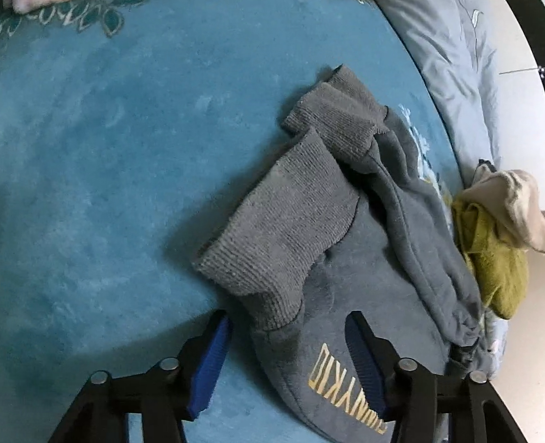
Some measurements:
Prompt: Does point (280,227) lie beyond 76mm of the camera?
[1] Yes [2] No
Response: 1

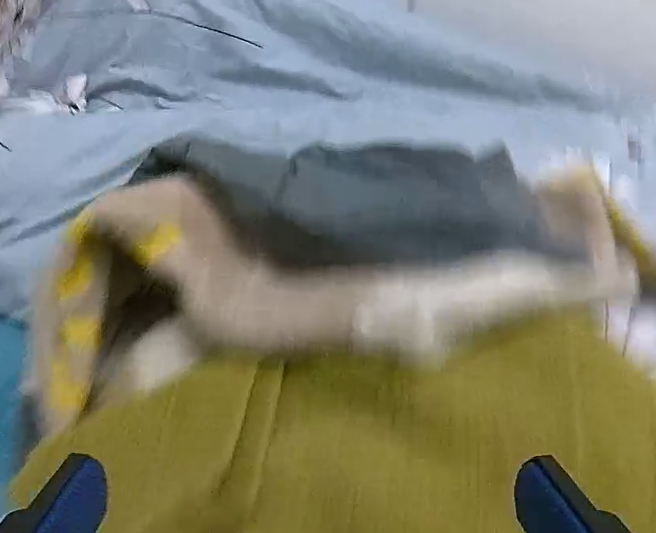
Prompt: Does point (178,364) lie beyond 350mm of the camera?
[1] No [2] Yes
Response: 1

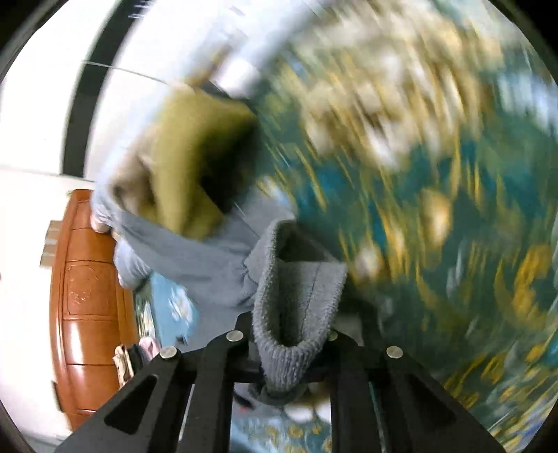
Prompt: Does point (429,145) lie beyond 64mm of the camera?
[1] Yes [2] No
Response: 1

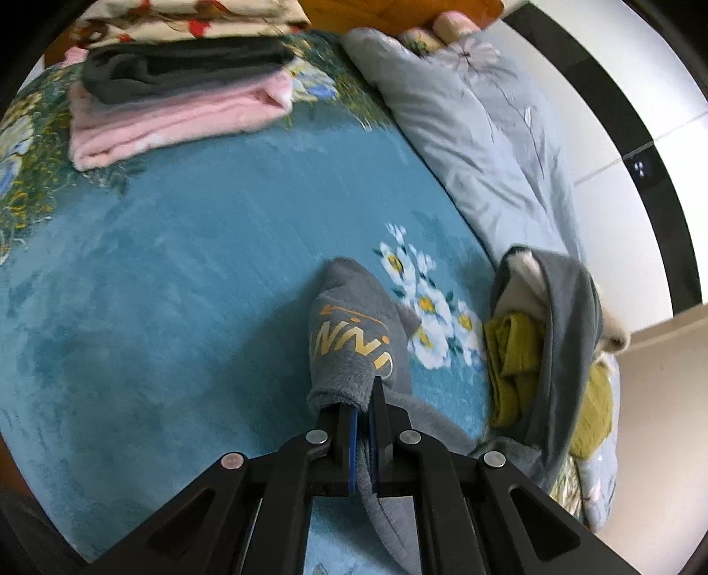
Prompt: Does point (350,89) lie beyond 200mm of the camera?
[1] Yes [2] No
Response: 1

